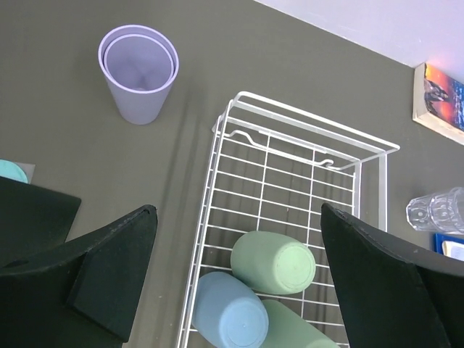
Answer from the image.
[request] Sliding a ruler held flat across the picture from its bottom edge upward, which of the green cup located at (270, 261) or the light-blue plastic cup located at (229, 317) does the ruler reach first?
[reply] The light-blue plastic cup
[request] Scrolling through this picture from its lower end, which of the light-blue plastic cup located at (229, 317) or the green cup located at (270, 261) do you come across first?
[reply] The light-blue plastic cup
